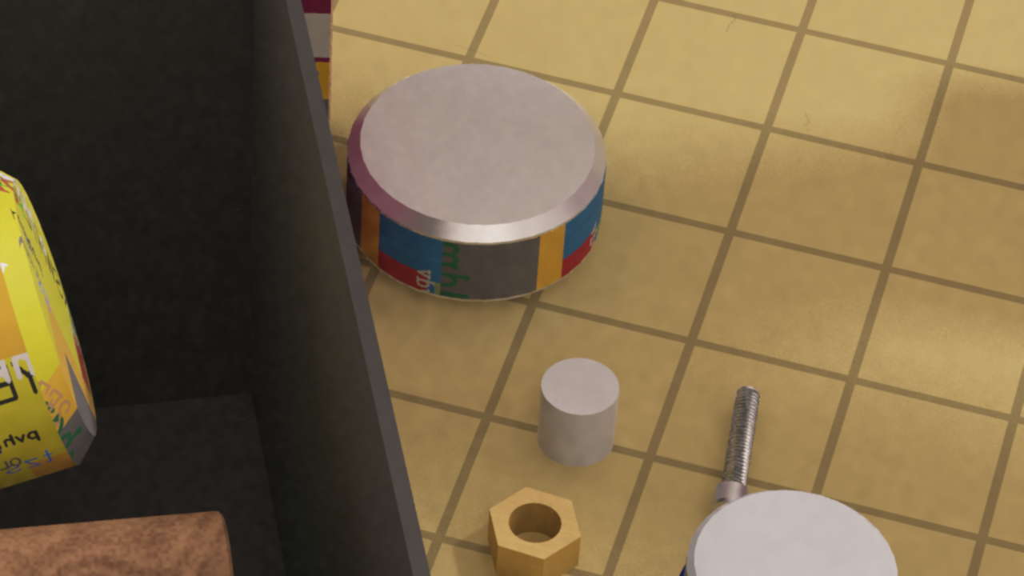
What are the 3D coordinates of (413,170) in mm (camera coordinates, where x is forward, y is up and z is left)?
(1271, 38, 32)

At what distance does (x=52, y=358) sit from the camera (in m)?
0.974

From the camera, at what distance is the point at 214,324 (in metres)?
1.217

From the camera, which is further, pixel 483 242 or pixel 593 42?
pixel 593 42

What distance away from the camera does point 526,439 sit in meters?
1.238

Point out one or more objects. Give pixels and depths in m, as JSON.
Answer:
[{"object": "bolt", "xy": [738, 449], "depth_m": 1.227}, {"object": "can", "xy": [475, 182], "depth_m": 1.268}]

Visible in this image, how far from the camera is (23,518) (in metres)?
1.200

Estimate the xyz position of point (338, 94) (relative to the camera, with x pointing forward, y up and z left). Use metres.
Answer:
(1.346, 0.067, 0.060)

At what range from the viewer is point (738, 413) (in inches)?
48.72

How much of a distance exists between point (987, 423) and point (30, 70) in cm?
33.4

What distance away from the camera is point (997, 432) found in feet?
4.103

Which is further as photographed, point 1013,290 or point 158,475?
point 1013,290

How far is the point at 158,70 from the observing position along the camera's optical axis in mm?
1137

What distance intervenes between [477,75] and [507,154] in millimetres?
39

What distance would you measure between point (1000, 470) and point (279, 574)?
232 mm

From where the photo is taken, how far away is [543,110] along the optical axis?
1.294 m

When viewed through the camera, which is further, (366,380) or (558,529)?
(558,529)

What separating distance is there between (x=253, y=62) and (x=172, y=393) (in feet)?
0.458
